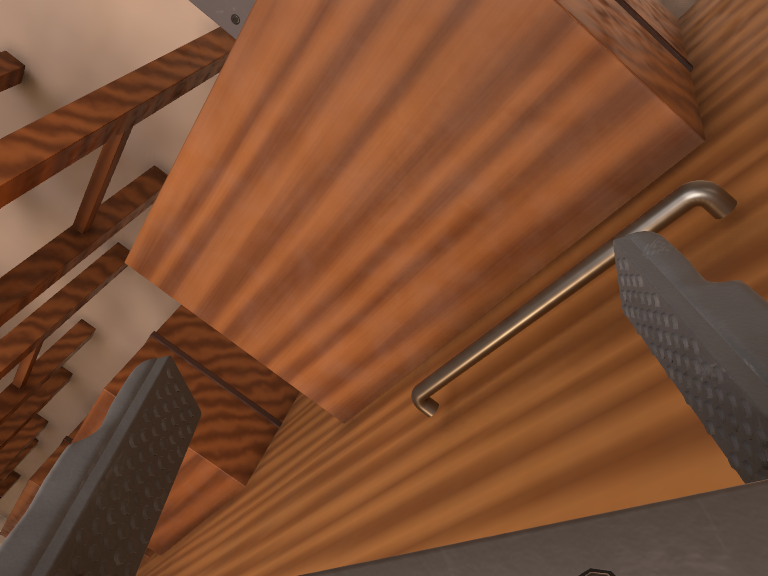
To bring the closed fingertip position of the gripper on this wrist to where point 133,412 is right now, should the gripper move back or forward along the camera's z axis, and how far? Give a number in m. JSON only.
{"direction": "back", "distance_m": 0.018}

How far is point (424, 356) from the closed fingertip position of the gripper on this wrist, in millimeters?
598

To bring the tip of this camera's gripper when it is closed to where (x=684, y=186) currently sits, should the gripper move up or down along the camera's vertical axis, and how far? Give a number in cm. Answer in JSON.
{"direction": "up", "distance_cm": 7.4}

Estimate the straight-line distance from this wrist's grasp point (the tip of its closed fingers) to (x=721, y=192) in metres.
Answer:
0.306

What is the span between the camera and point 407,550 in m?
0.470

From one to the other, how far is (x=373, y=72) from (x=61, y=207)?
42.96 inches

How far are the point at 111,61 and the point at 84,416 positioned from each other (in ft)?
3.964

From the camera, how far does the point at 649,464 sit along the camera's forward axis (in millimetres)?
314

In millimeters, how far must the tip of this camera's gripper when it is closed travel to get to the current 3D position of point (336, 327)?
614

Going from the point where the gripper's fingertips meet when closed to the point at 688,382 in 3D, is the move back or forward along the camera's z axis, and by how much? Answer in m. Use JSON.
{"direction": "back", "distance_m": 0.041}

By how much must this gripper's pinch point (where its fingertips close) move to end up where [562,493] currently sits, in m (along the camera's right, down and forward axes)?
(0.102, 0.108, 0.204)

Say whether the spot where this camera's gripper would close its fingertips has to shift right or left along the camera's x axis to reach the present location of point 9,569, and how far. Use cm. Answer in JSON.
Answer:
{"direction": "left", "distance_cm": 6.4}

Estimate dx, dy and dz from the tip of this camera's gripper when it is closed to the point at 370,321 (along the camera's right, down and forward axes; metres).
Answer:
(-0.018, 0.029, 0.586)

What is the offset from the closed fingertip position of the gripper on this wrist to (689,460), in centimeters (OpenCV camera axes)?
(14.3, 7.1, 14.0)

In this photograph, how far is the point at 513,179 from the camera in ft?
1.892

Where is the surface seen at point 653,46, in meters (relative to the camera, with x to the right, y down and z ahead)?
(0.263, -0.236, 0.603)

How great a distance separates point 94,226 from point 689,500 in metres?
1.145

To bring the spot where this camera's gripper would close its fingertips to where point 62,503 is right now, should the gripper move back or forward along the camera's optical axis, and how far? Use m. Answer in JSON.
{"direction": "back", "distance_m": 0.041}

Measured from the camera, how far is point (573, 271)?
43.7 cm

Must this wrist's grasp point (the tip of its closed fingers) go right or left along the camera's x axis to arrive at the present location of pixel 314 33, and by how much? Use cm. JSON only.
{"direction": "left", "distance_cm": 6.4}
